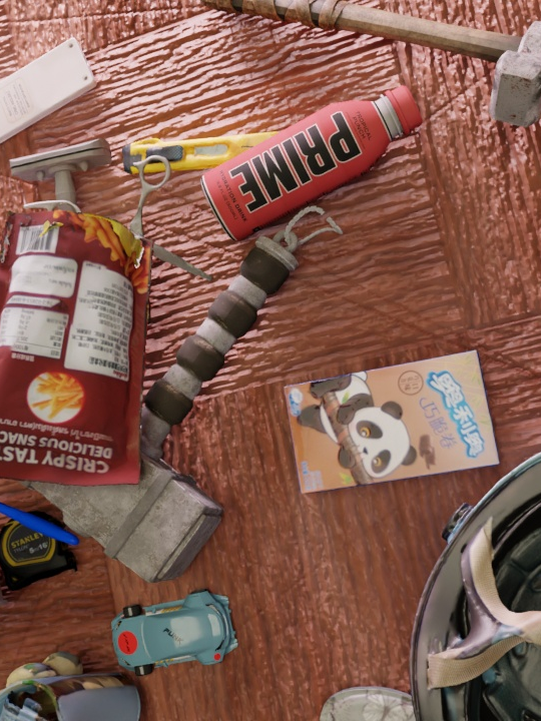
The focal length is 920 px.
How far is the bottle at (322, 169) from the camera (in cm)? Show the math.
Edges: (212, 210), (414, 100)
Actual span across the line of sight ≈ 18.5 cm
Span in pixels = √((414 − 212)² + (210 − 100)²) = 230 px
Depth = focal length × actual span / span in pixels = 920 × 18.5 / 230 = 74.0 cm
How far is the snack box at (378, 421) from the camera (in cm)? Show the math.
Edges: (292, 443), (488, 406)
Actual span across the line of sight ≈ 15.5 cm
Span in pixels = √((488 − 292)² + (443 − 406)²) = 199 px
Depth = focal length × actual span / span in pixels = 920 × 15.5 / 199 = 71.7 cm
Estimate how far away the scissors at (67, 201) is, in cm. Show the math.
Edges: (25, 203), (212, 277)
Actual span across the line of sight ≈ 17.2 cm
Span in pixels = √((212 − 25)² + (277 − 203)²) = 201 px
Depth = focal length × actual span / span in pixels = 920 × 17.2 / 201 = 78.7 cm
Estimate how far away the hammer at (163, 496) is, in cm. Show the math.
Edges: (341, 228), (66, 523)
Actual span across the line of sight ≈ 32.9 cm
Span in pixels = √((341 − 66)² + (523 − 228)²) = 403 px
Depth = focal length × actual span / span in pixels = 920 × 32.9 / 403 = 75.1 cm
